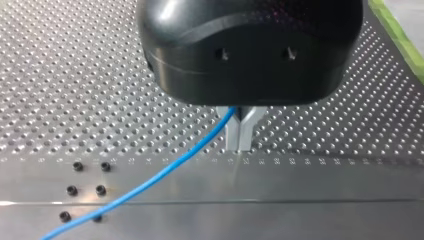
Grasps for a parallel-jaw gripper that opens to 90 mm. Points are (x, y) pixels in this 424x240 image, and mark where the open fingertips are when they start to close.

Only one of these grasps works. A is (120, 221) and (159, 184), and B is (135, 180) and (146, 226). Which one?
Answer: B

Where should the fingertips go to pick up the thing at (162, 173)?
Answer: [[152, 165], [153, 221]]

